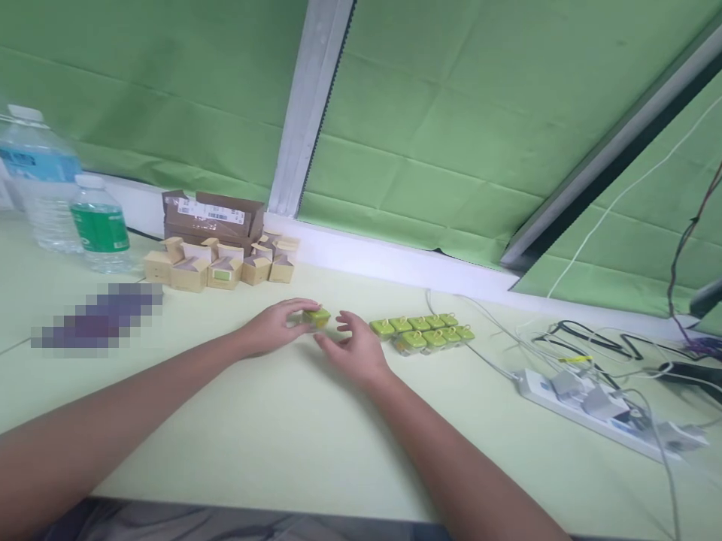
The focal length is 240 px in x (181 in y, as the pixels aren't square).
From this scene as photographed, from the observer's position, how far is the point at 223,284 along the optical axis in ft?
1.599

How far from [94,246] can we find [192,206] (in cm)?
19.2

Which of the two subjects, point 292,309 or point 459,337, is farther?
point 459,337

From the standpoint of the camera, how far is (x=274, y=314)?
366mm

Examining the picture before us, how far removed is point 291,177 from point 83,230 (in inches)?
17.73

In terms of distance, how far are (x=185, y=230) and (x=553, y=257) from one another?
97.7 centimetres

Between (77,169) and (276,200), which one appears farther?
(276,200)

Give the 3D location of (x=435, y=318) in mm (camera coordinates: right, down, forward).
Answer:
(165, 143, 556)

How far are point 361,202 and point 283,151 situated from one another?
262 mm

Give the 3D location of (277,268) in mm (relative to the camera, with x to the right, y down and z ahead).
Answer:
(-198, -7, 554)

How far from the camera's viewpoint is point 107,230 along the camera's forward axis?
401 mm

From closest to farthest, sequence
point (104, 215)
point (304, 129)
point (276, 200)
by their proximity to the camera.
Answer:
point (104, 215)
point (304, 129)
point (276, 200)

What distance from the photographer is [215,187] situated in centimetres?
69.5

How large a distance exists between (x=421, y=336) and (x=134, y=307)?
0.526m

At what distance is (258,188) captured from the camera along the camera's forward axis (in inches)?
27.99

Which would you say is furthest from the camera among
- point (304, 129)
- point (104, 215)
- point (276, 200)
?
point (276, 200)

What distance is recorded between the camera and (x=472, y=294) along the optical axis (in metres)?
0.807

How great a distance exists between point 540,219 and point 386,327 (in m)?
0.678

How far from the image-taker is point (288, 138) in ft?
1.882

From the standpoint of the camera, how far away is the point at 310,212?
2.335ft

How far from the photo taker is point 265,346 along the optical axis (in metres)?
0.328

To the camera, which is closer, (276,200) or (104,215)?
(104,215)

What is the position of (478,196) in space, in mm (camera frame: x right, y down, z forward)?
(342, -288, 722)
